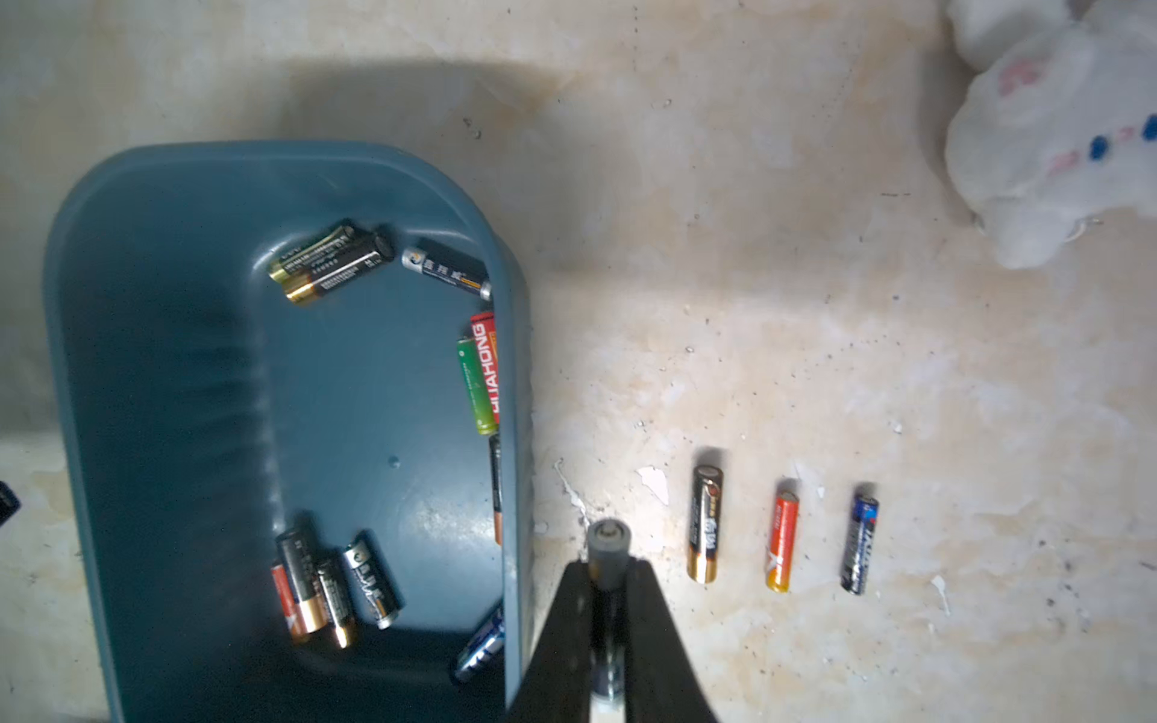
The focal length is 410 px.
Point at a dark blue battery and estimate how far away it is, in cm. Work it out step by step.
Position in the image: (858, 543)
Endpoints: (850, 592), (868, 496)
Size in pixels = sqrt((868 - 850)^2 + (592 - 496)^2) = 98 px
Actual size: about 4.3 cm
Depth = focal length * actual size / size in pixels = 410 * 4.3 / 98 = 18.0 cm
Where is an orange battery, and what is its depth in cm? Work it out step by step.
Position in the image: (781, 540)
Endpoints: (775, 591), (787, 492)
Size in pixels = sqrt((787 - 775)^2 + (591 - 492)^2) = 100 px
Actual size: about 4.5 cm
Depth = focal length * actual size / size in pixels = 410 * 4.5 / 100 = 18.4 cm
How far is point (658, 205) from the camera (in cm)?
18.1
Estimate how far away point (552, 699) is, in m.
0.058
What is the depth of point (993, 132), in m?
0.140
